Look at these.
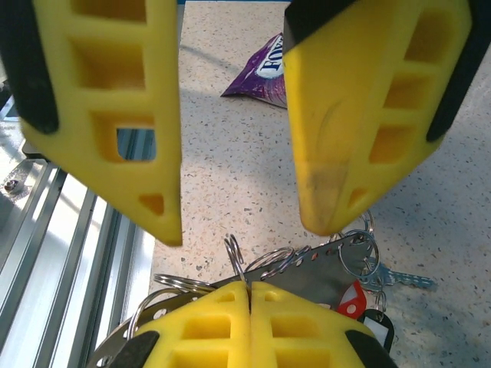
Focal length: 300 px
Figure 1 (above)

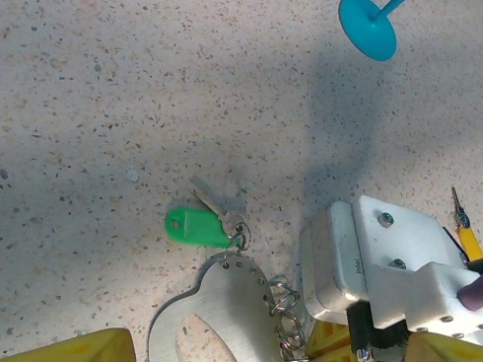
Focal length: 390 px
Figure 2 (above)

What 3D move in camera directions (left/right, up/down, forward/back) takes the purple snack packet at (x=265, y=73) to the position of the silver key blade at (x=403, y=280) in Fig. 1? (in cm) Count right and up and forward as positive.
8.7, -18.0, -10.7
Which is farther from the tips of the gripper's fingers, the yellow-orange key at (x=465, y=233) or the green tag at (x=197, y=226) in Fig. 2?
yellow-orange key
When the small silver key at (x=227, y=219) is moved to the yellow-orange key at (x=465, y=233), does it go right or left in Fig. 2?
right
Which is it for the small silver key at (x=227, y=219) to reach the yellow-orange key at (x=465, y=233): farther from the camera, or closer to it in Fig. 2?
farther
